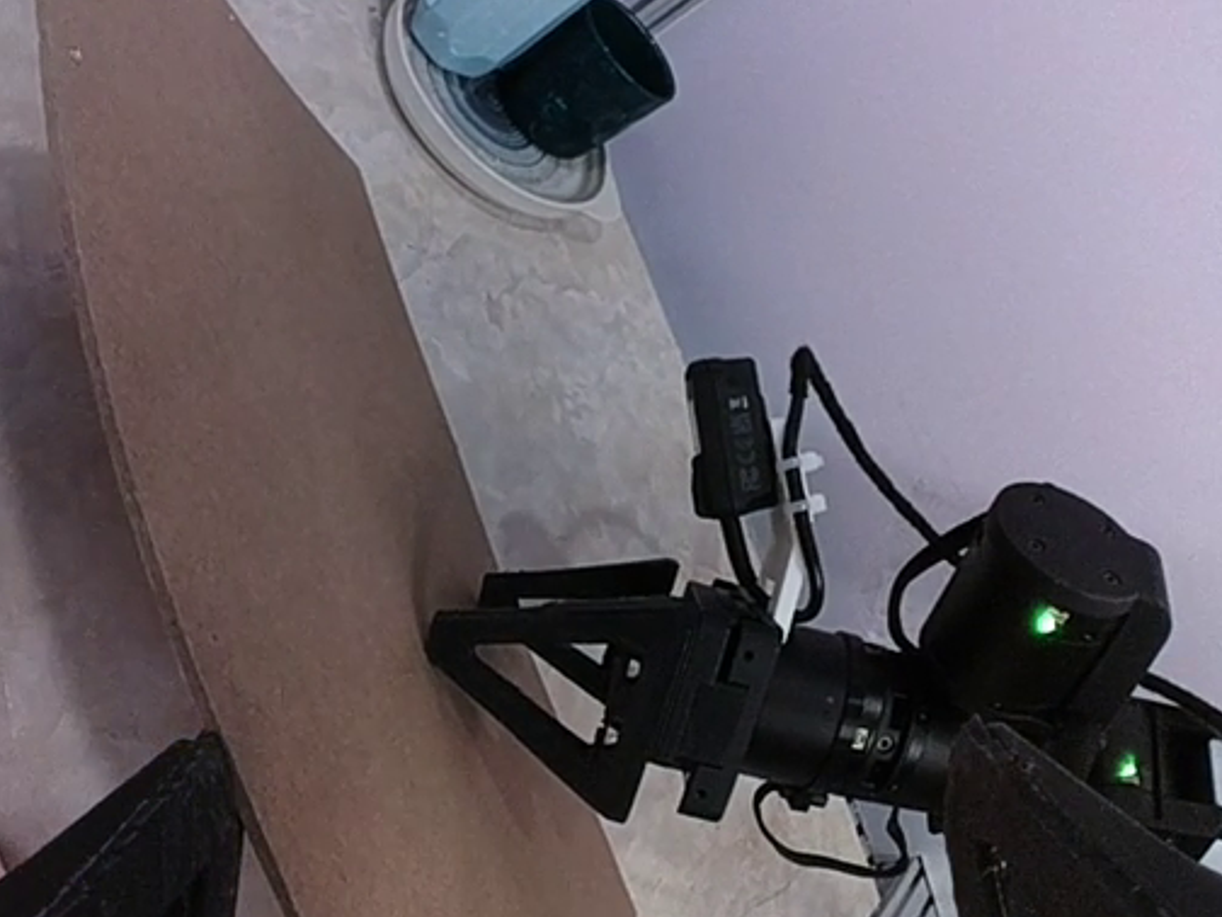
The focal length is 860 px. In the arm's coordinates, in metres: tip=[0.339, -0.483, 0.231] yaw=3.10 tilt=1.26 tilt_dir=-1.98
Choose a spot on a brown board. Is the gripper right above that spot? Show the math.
Brown board: at (277, 428)
Spot straight below the gripper: (334, 817)
Error right in the picture: about -0.011 m
Error up in the picture: about 0.082 m
Picture right, in the arm's axes = (cos(yaw), sin(yaw)) = (cos(3.10), sin(3.10)) = (-0.999, 0.042)
Picture up, in the arm's axes = (-sin(yaw), cos(yaw)) = (-0.042, -0.999)
Move = error right * picture right + error up * picture up = -0.011 * (-0.999, 0.042) + 0.082 * (-0.042, -0.999) = (0.008, -0.082) m
Goal = tip + move = (0.339, -0.483) + (0.008, -0.082) = (0.347, -0.565) m
Distance to move = sqrt(0.008^2 + (-0.082)^2) = 0.082 m
Lined up (within 0.02 m)? 0.082 >= 0.02, so no
